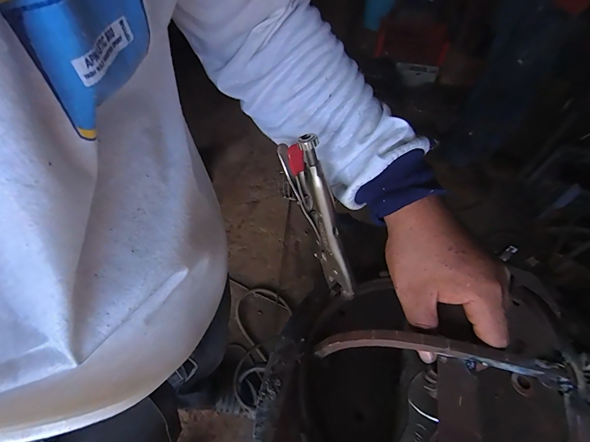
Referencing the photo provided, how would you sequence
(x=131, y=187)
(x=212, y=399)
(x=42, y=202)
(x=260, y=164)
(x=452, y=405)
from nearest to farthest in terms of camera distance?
(x=42, y=202) → (x=131, y=187) → (x=452, y=405) → (x=212, y=399) → (x=260, y=164)

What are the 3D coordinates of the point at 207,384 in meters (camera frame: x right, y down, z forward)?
(-0.271, 0.510, 1.060)

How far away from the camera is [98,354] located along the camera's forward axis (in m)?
0.210

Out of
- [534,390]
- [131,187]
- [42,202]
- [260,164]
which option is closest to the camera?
[42,202]

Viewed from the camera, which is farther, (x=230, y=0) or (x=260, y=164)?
(x=260, y=164)

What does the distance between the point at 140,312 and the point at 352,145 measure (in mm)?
195

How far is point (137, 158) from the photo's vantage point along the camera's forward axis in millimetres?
214

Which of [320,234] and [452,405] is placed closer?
[452,405]

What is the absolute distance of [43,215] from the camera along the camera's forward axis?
5.74 inches

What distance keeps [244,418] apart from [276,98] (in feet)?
3.371

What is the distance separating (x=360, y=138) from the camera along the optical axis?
0.272 metres

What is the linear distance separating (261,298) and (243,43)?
108.7cm

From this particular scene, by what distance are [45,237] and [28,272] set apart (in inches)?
1.01

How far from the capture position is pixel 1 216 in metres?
0.143

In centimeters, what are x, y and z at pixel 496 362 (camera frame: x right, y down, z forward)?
(14.3, 10.0, 24.0)

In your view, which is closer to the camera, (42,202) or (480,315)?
(42,202)

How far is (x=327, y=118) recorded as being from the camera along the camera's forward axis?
11.02 inches

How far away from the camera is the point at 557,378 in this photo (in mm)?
234

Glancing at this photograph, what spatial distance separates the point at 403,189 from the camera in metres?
0.265

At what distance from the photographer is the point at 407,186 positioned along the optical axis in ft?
0.863

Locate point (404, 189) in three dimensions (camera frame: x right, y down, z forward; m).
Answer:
(0.086, -0.025, 0.264)

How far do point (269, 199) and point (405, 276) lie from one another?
1.390 metres
